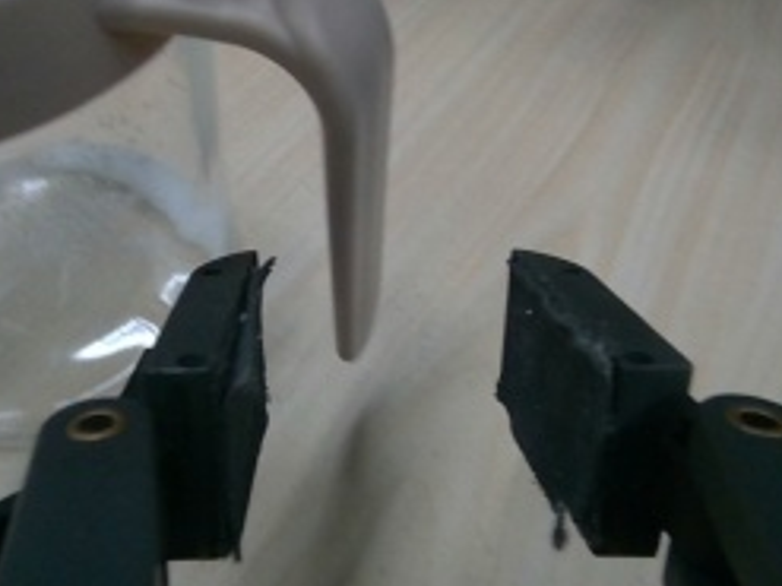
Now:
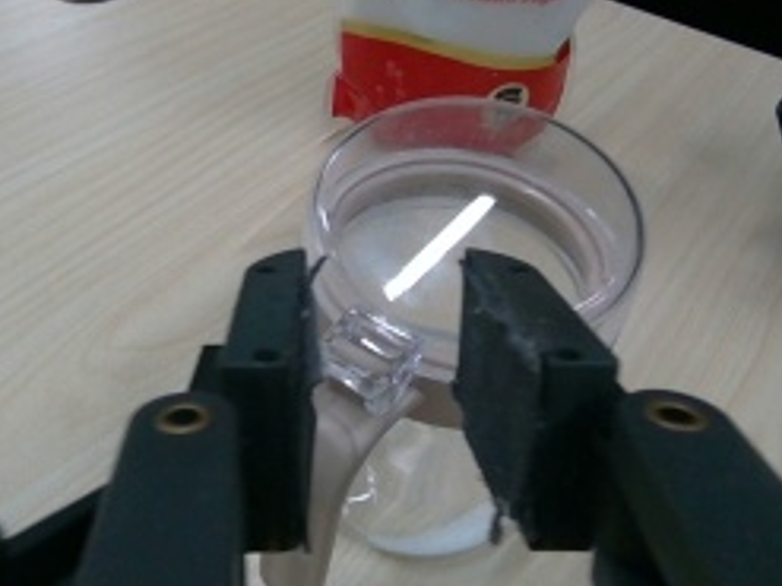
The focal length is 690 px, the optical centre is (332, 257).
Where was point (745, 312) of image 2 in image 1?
[577, 76]
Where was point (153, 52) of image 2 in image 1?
out of view
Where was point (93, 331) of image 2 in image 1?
out of view
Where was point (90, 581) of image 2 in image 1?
on the gripper
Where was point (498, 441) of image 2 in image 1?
on the gripper
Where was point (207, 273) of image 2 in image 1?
out of view
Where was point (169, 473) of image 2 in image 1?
on the gripper
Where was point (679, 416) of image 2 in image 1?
on the gripper
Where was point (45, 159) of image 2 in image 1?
out of view
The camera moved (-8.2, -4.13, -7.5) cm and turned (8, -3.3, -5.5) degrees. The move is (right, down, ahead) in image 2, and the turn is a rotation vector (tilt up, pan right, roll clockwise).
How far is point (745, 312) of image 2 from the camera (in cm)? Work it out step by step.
Match in image 1: (577, 76)
Lens distortion: small
With the camera's turn undone = (577, 76) rotated by (-8, 3.3, 5.5) degrees = (628, 199)
Shift in x = 628 - 745 = -117 px
Pixels from centre = 628 - 332 = 296 px
Depth = (focal length * move right - pixels from centre * move ahead) / shift = (690 * (-8.2) - 296 * (-7.5)) / (-117) = (-5658 - (-2220)) / (-117) = -3438 / (-117) = 29.4 cm
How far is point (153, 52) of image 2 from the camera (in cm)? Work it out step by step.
Match in image 1: out of view, so can't triangulate
Depth by eye: about 41.1 cm
